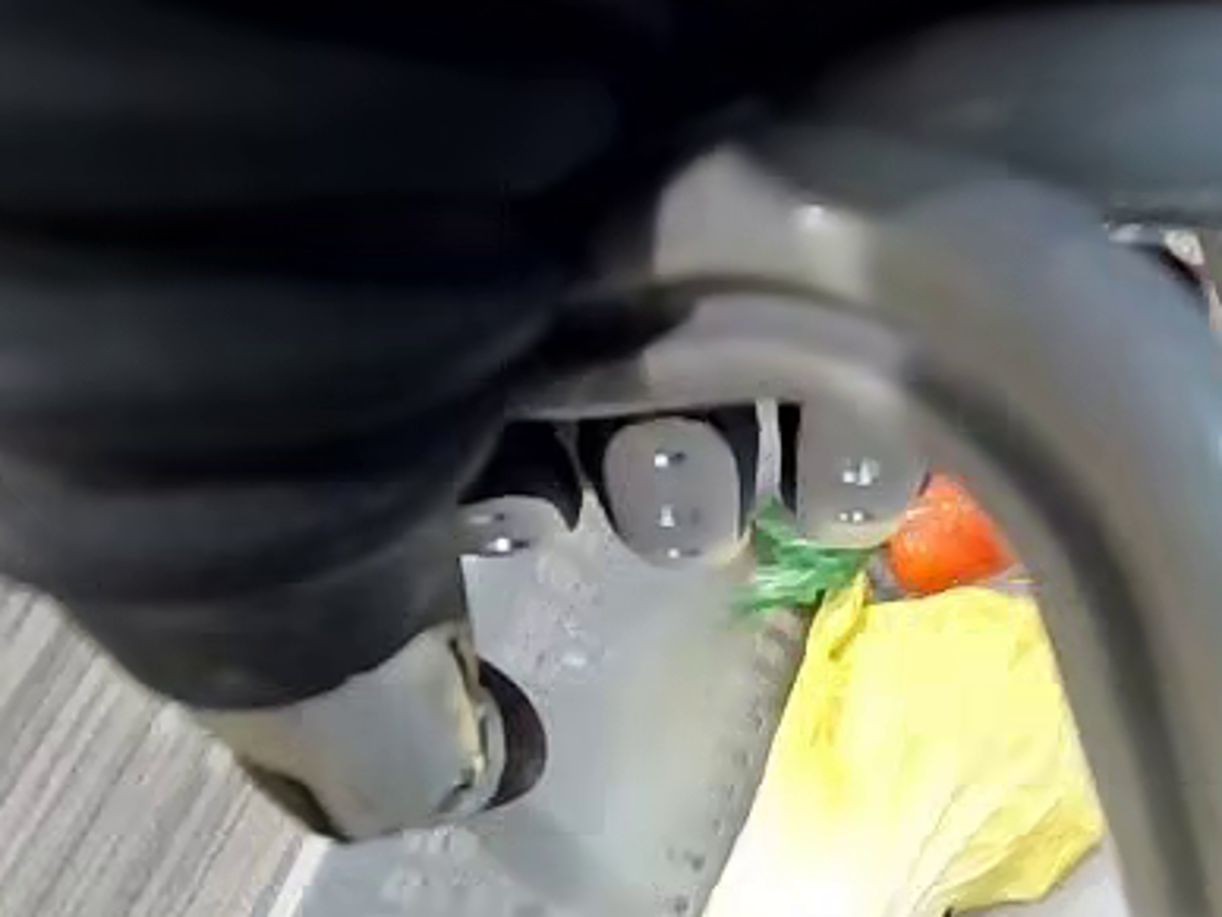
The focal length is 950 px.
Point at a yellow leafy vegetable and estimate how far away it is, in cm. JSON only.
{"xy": [927, 783], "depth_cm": 29.8}
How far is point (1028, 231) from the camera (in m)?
0.050
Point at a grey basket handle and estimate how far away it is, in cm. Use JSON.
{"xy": [1192, 115], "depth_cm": 5.1}
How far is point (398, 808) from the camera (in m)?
0.094
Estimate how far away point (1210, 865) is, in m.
0.061
